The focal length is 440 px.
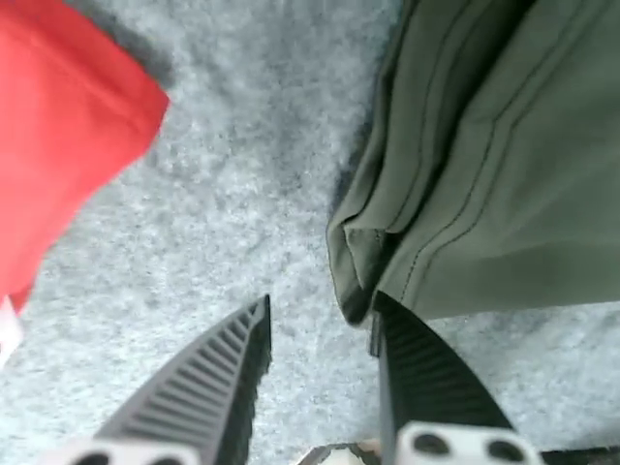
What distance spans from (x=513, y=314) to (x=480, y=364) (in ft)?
0.117

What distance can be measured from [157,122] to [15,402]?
16.3 cm

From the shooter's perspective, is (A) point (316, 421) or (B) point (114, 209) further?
(A) point (316, 421)

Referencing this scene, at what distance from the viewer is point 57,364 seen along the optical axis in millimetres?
184

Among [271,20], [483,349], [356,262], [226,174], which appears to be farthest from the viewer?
[483,349]

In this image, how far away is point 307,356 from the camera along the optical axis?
19.5cm

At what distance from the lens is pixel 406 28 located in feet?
0.394

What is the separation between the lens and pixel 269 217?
0.152 metres

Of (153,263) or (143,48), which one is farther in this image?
(153,263)

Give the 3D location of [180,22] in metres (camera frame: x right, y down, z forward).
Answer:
(-0.033, -0.054, 0.113)

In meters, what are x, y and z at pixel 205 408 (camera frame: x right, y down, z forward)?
(-0.020, 0.034, 0.085)

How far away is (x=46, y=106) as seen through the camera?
0.099m

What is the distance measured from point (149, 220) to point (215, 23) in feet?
0.219

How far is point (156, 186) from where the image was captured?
0.461 feet

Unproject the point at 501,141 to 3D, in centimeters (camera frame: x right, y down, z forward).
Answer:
(6.4, -3.0, 14.5)

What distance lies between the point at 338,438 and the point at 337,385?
4.1 cm

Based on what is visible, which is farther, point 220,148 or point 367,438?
point 367,438

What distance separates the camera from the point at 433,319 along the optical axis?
0.191 metres

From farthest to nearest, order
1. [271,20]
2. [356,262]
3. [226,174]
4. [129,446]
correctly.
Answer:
[356,262] > [226,174] > [271,20] > [129,446]

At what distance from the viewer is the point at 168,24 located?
0.113m

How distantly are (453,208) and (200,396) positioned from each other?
108mm

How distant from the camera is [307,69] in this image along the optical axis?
0.408ft

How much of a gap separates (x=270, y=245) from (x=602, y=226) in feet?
0.422
